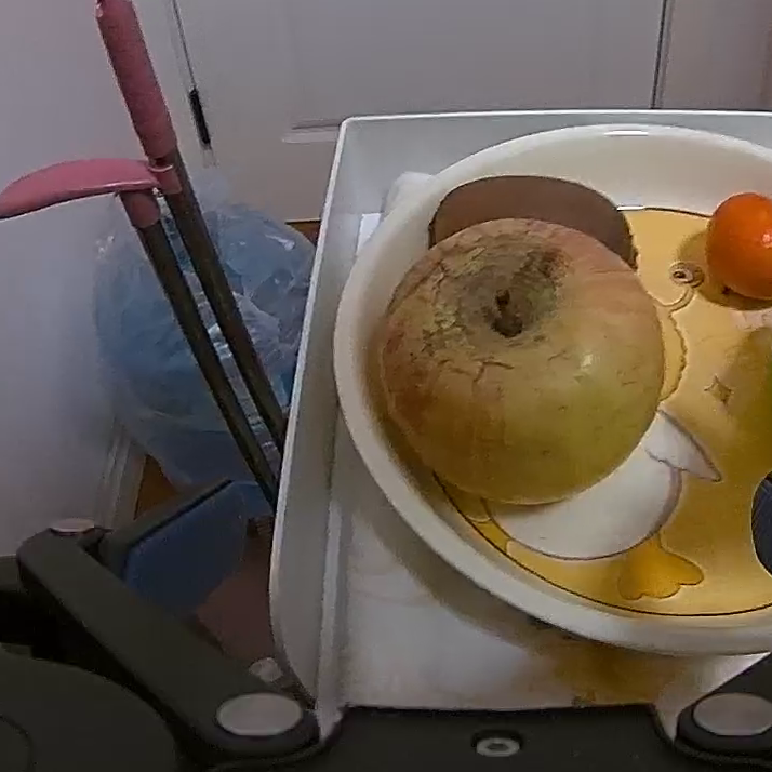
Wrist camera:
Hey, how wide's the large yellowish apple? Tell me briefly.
7.1cm, roughly.
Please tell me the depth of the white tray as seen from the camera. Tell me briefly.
Looks like 19.7cm.
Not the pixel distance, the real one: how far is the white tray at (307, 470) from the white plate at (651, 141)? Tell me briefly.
Straight line: 18.1cm.
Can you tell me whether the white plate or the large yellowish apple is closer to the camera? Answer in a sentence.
The large yellowish apple is closer.
